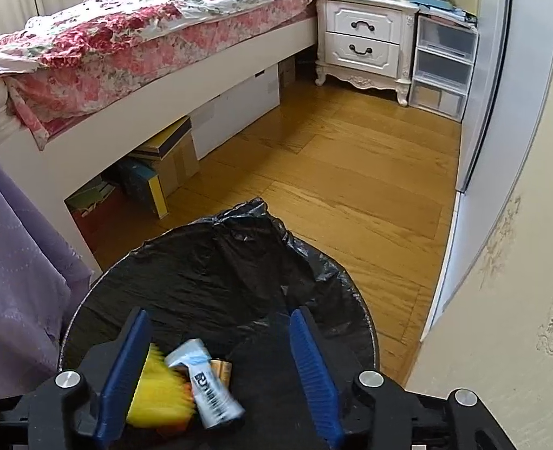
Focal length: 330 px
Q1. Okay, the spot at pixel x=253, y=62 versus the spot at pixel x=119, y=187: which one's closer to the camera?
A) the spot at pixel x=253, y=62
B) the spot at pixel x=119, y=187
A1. B

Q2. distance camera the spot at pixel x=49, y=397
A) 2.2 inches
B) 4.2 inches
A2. A

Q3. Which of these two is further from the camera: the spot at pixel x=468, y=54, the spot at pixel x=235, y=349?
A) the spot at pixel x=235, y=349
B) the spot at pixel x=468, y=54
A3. B

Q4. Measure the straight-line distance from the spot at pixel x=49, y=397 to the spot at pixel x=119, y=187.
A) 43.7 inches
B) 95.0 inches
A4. A

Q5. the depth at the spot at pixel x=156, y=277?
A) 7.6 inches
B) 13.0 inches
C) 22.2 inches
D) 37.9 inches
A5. B

